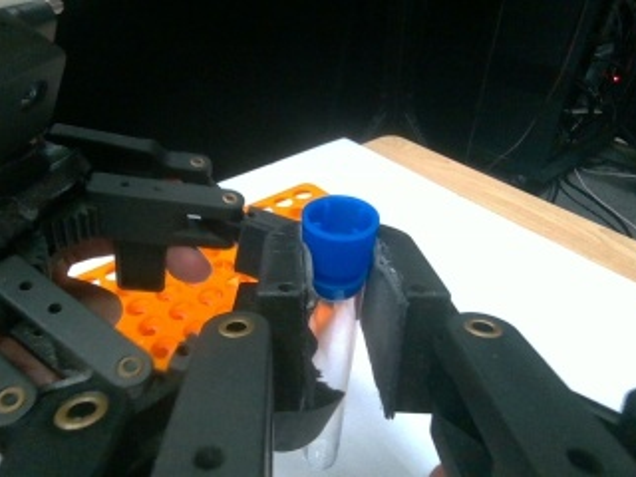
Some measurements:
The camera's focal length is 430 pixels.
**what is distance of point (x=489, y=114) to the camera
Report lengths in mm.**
Maybe 1476 millimetres.

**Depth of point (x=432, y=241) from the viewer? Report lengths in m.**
I'd say 0.431 metres.

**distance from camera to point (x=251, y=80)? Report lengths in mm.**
Looks like 1200 millimetres.

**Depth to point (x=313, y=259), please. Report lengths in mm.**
79 millimetres or so.

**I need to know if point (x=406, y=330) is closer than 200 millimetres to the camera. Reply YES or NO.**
YES

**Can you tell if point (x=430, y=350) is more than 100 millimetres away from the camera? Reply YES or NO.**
NO

